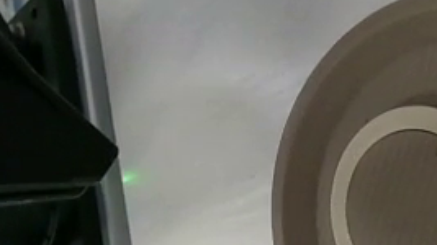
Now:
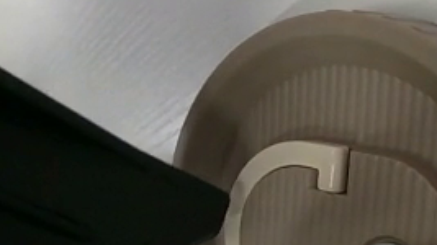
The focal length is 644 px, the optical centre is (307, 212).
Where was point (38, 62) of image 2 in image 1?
out of view
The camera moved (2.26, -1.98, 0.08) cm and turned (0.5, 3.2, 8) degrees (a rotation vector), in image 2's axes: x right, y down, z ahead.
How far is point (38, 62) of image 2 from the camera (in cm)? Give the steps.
Same point in image 1: out of view, so can't triangulate
Depth ≈ 26.5 cm
